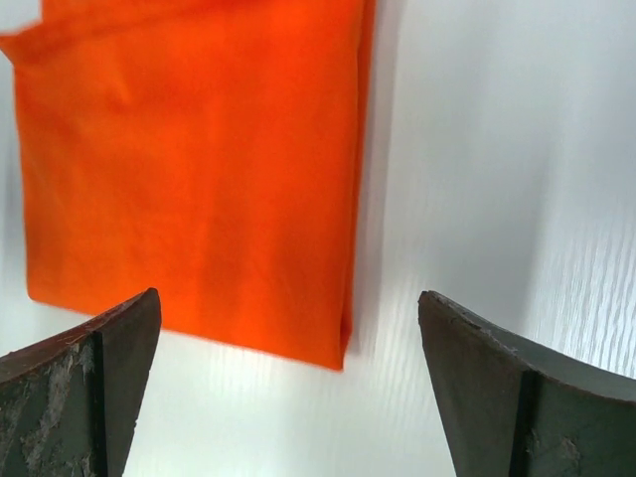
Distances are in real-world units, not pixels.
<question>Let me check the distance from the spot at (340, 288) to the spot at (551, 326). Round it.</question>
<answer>9 cm</answer>
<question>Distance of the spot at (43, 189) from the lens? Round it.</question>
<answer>27 cm</answer>
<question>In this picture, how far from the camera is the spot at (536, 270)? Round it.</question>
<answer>17 cm</answer>
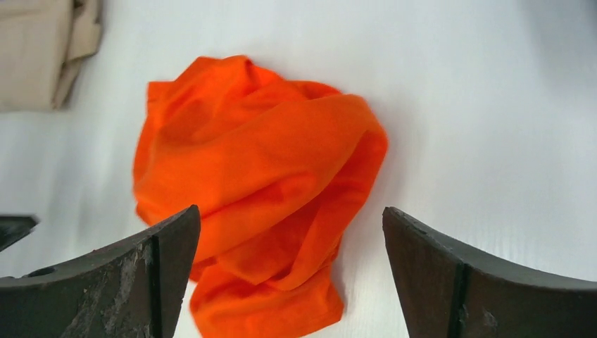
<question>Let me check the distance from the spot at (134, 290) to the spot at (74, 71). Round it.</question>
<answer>55 cm</answer>
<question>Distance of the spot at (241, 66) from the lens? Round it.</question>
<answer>35 cm</answer>
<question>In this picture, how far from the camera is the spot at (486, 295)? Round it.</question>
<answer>7 cm</answer>
